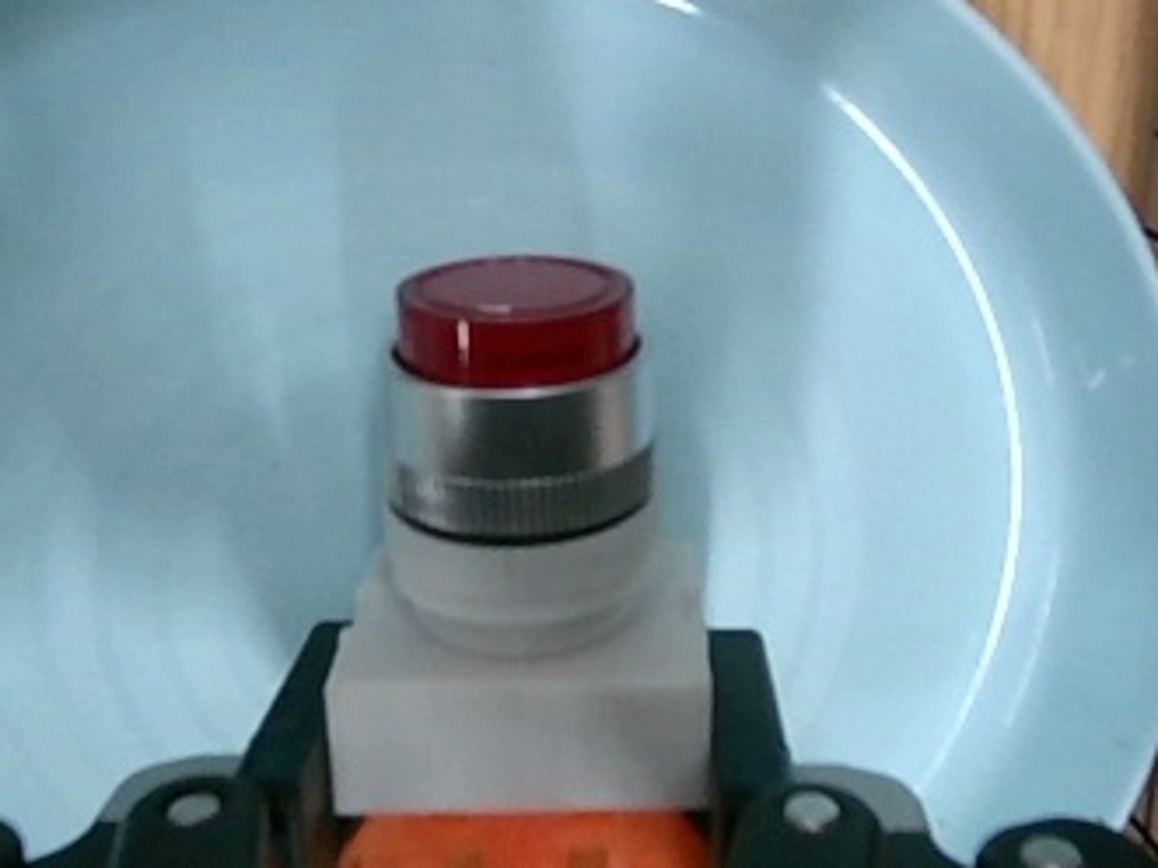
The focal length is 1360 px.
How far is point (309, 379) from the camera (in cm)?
15.4
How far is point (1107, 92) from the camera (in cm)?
16.5
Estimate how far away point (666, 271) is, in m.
0.158
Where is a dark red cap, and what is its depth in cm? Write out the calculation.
Pixel: (526, 320)
Edges: (400, 322), (631, 322)
Size in the image = 631 − 400 = 231 px
Physical size ≈ 2.2 cm
Depth = focal length × physical size ÷ size in the image = 1360 × 2.2 ÷ 231 = 13.0 cm
